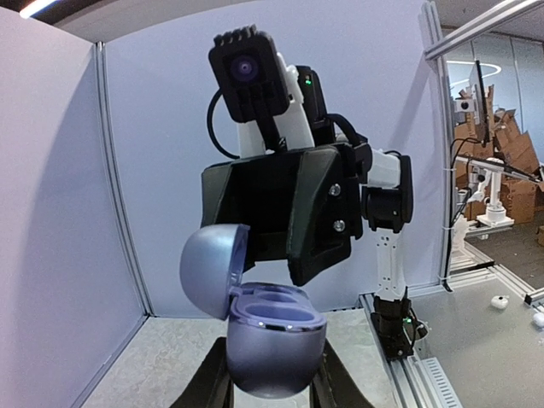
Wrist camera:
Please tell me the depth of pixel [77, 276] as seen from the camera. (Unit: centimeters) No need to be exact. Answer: 63 cm
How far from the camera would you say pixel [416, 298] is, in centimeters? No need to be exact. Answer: 80 cm
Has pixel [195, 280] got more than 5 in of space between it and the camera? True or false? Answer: false
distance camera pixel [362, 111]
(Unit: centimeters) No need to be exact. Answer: 75 cm
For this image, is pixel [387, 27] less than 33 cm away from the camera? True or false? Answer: false
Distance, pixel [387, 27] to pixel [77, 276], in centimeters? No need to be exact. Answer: 109 cm
